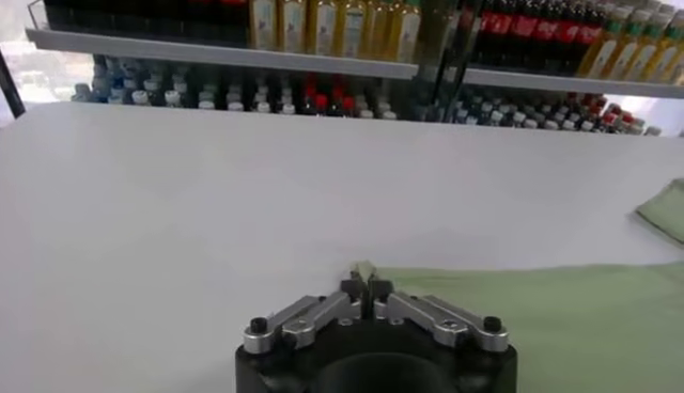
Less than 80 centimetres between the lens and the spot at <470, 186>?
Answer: yes
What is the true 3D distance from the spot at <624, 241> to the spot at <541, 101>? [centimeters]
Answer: 117.0
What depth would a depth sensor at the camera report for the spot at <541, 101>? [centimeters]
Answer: 127.4
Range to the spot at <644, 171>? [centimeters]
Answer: 40.4
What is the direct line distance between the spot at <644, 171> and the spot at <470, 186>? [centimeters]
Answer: 24.7
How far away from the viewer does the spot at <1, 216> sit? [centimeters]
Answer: 21.9
